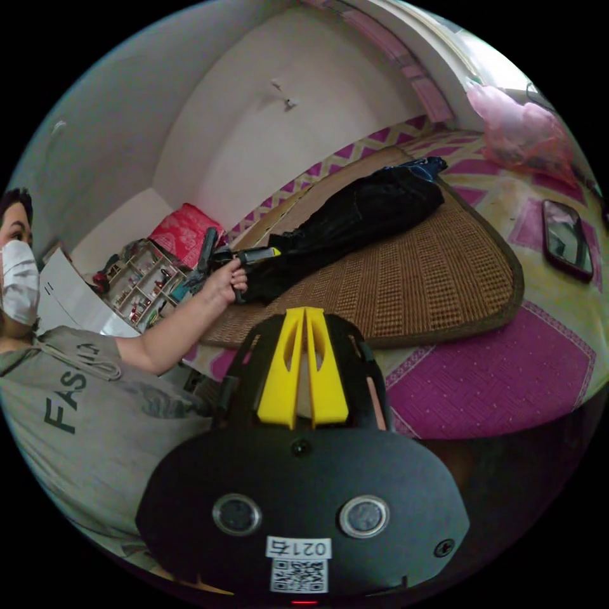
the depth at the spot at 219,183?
2.25 metres
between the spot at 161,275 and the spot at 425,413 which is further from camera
The spot at 161,275
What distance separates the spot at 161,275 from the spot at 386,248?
3.63 metres
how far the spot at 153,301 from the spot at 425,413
3.64 metres
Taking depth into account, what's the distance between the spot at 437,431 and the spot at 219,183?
3.37 metres
